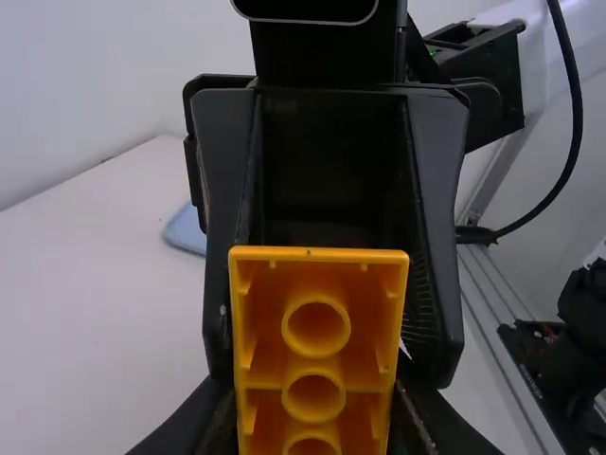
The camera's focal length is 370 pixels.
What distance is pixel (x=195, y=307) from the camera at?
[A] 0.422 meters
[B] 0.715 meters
A

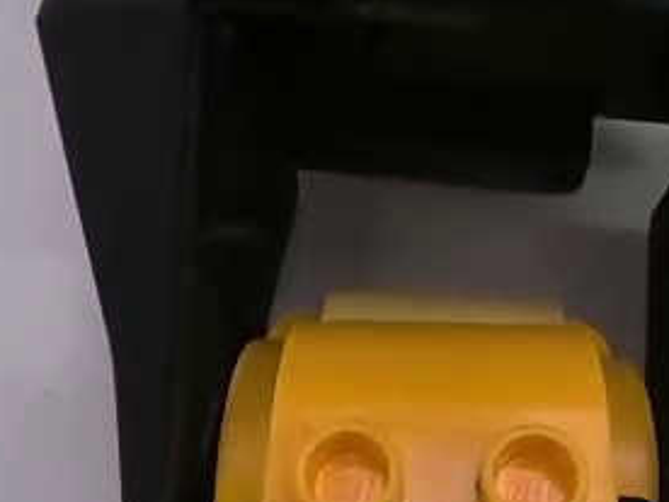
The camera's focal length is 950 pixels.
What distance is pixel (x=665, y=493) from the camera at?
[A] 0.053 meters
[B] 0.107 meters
B

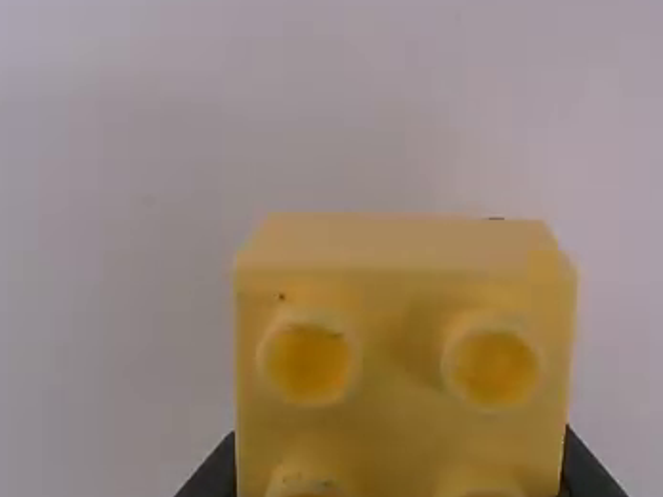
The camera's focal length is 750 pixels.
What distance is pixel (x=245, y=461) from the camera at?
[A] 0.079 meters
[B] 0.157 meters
A

